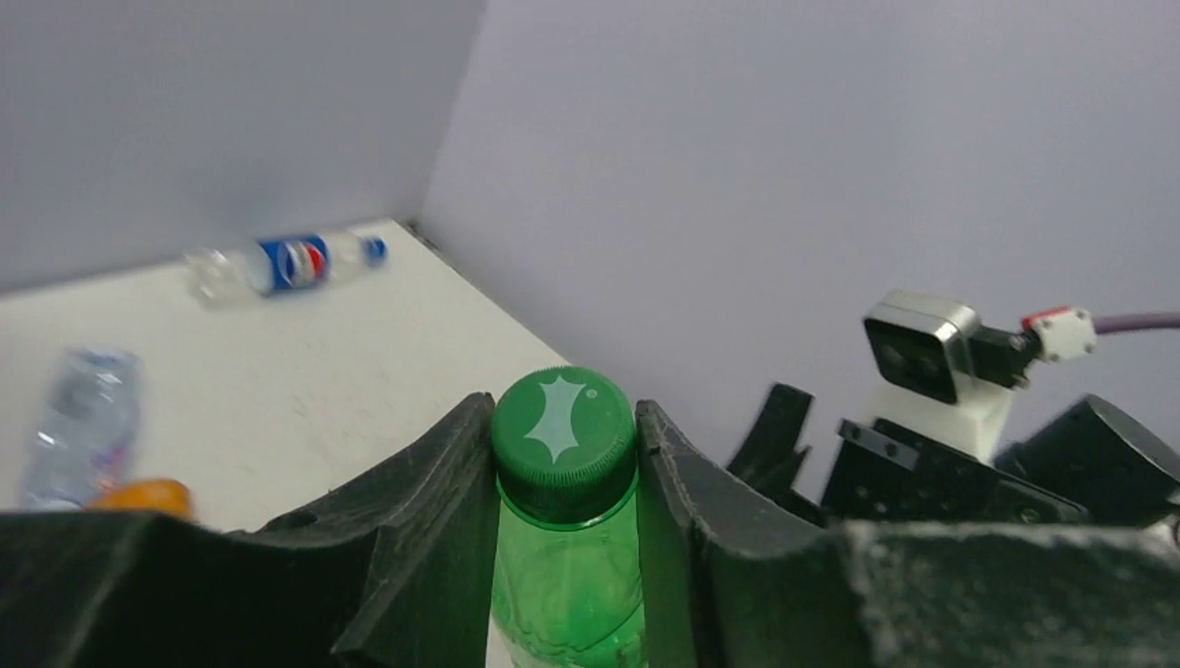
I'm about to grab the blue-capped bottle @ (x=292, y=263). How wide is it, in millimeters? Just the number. 58
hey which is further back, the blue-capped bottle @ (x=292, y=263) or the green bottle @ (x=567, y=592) blue-capped bottle
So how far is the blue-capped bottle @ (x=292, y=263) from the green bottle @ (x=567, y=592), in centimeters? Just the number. 63.6
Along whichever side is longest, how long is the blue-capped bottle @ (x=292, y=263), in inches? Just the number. 8.8
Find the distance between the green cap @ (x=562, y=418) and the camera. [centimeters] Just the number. 12.0
